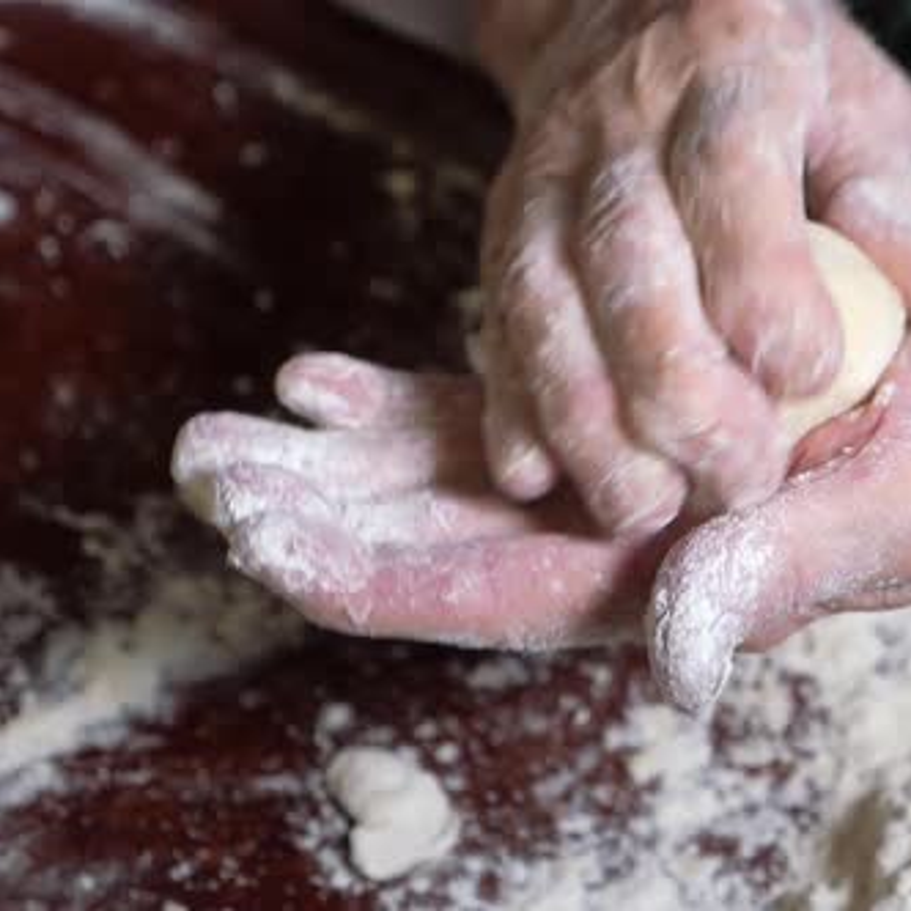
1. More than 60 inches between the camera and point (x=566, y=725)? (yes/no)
No.
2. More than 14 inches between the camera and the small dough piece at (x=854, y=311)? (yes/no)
Yes.
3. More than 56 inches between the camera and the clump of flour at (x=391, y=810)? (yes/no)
No.
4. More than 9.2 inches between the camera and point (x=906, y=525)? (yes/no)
Yes.
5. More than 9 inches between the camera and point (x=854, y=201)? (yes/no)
Yes.
